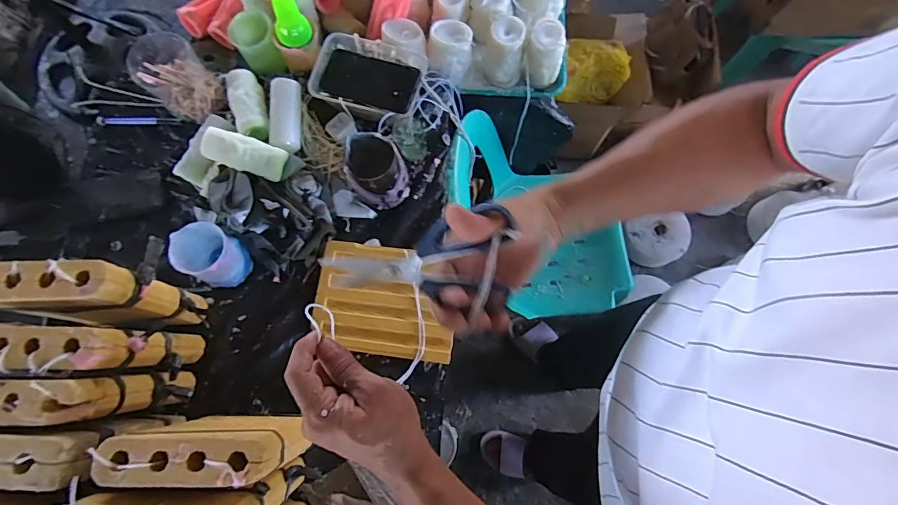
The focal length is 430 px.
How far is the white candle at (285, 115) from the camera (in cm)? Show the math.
Edges: (285, 77), (285, 150)
Actual size parallel to the image plane ≈ 11.8 cm
Apparent size = 150 - 77 = 73 px
Distance from the camera = focal length × actual size / apparent size = 430 × 11.8 / 73 = 69.5 cm
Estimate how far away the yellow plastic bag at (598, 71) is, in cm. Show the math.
Edges: (556, 99), (630, 56)
Actual size parallel to the image plane ≈ 25.4 cm
Apparent size = √((630 - 556)² + (99 - 56)²) = 86 px
Distance from the camera = focal length × actual size / apparent size = 430 × 25.4 / 86 = 127.0 cm
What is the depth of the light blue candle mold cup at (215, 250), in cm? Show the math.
Edges: (169, 235), (251, 272)
Actual size parallel to the image plane ≈ 13.2 cm
Apparent size = √((251 - 169)² + (272 - 235)²) = 90 px
Distance from the camera = focal length × actual size / apparent size = 430 × 13.2 / 90 = 63.1 cm
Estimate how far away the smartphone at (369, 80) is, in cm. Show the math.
Edges: (324, 70), (414, 93)
Actual size parallel to the image plane ≈ 14.7 cm
Apparent size = √((414 - 324)² + (93 - 70)²) = 93 px
Distance from the camera = focal length × actual size / apparent size = 430 × 14.7 / 93 = 68.0 cm
